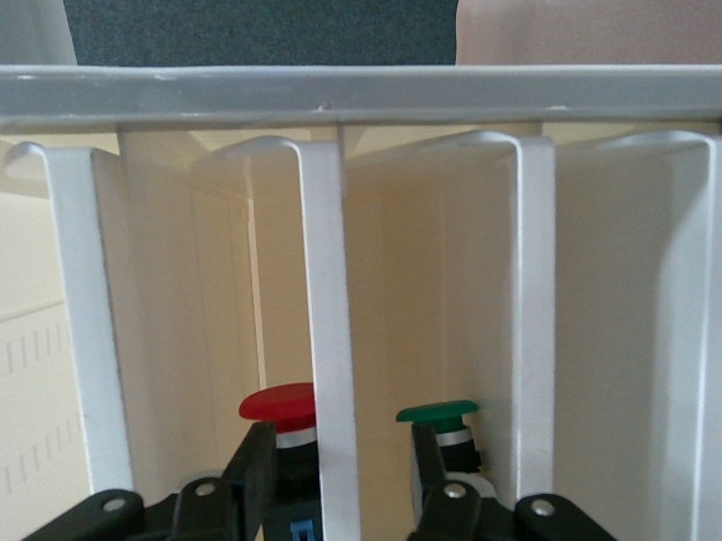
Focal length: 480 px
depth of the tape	not found
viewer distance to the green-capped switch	21.6 cm
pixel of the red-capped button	(x=277, y=406)
